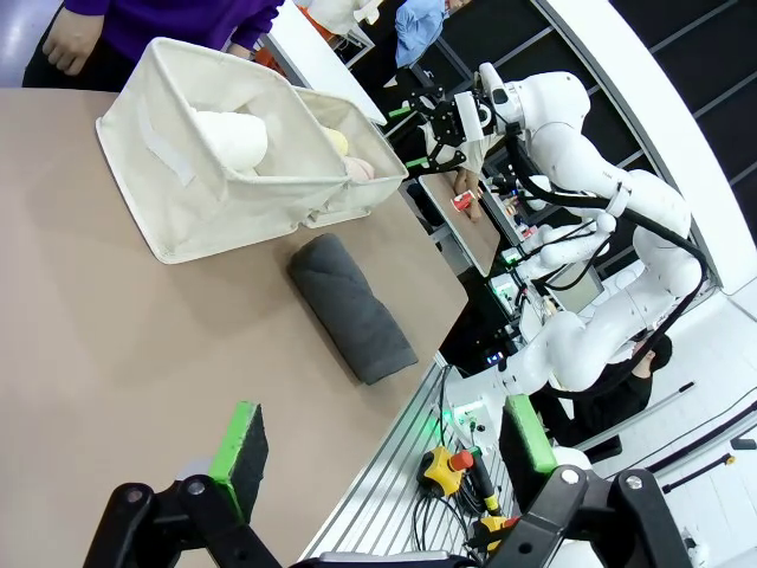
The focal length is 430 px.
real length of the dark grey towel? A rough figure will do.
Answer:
8 in
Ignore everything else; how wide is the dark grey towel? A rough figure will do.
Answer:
3 in
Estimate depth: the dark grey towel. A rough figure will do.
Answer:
22 in
